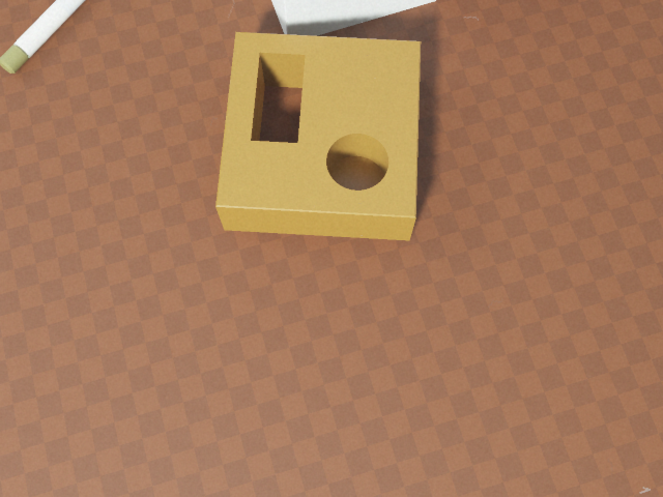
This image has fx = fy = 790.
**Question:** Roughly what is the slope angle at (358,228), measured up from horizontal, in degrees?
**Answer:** 90

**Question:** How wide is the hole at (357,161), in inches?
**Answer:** 1

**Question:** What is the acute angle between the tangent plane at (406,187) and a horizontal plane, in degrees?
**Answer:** 0

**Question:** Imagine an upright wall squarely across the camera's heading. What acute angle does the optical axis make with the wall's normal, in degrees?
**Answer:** 71

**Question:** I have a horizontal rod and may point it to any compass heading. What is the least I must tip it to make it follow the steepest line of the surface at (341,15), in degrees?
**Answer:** 90

